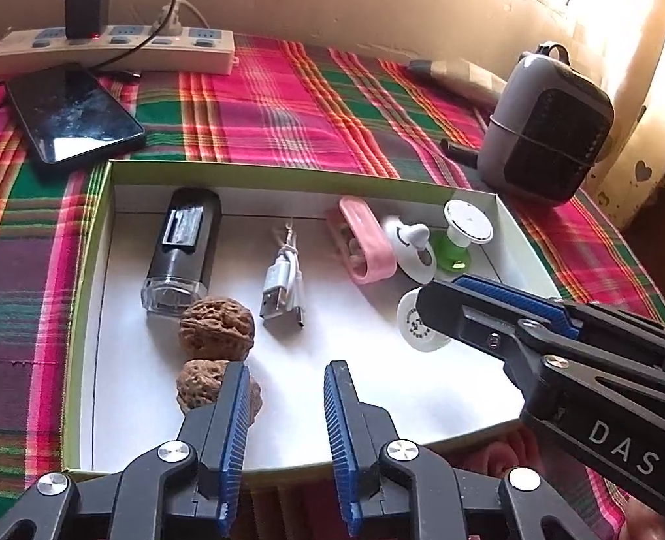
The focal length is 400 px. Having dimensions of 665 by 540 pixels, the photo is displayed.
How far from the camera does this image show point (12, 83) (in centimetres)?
23.3

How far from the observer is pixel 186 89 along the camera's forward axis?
0.991ft

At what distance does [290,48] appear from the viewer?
44.3cm

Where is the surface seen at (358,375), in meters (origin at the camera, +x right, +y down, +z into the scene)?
(0.012, 0.048, 0.179)

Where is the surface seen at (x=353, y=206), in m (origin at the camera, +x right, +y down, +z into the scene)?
(0.011, -0.034, 0.215)

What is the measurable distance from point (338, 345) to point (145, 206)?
0.123m

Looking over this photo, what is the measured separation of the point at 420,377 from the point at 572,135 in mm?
263

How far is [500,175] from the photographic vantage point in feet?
1.078

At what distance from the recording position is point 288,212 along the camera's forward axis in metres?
0.225

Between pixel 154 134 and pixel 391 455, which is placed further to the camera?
pixel 154 134

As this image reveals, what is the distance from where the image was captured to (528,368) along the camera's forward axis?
10.1 centimetres

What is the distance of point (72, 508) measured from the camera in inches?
2.17

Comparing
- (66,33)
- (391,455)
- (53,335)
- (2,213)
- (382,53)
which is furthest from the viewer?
(382,53)

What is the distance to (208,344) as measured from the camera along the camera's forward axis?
14.4cm

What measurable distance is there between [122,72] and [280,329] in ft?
0.958

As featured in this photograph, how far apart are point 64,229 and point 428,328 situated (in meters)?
0.186

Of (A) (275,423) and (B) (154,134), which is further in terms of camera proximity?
(B) (154,134)

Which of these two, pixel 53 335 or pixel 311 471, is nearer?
pixel 311 471

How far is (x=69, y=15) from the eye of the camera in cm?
26.1

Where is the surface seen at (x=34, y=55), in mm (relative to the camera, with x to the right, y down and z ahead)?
(-268, -203, 256)

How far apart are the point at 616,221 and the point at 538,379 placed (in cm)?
100.9

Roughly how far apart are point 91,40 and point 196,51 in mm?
108

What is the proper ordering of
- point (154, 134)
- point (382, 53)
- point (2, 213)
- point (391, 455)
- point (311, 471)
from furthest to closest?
point (382, 53)
point (154, 134)
point (2, 213)
point (311, 471)
point (391, 455)
